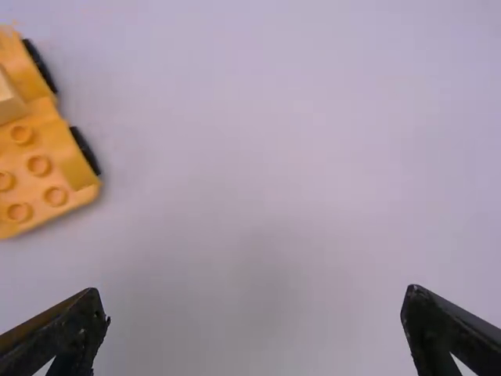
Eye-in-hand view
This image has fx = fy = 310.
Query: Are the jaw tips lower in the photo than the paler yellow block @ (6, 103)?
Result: yes
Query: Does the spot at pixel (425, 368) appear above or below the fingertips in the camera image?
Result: below
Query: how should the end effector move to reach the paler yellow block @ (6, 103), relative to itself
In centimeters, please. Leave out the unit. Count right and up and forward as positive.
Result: [-10.2, 5.1, 5.8]
